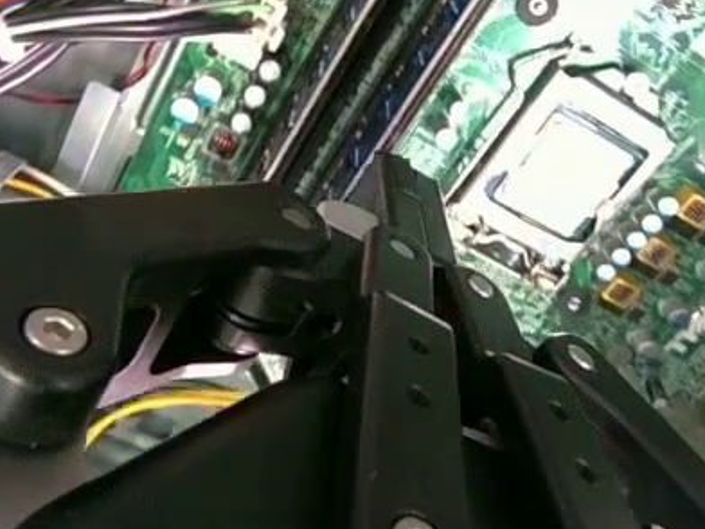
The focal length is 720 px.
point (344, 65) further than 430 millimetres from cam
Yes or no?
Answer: no
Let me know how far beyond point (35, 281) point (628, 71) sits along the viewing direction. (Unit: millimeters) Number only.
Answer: 129
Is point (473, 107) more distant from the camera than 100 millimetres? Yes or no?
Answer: yes
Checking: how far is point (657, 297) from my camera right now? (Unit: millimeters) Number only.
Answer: 252
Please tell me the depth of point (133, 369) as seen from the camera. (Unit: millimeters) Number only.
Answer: 99
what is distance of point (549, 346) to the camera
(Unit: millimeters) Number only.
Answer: 124
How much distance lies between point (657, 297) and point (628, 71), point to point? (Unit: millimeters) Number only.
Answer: 86
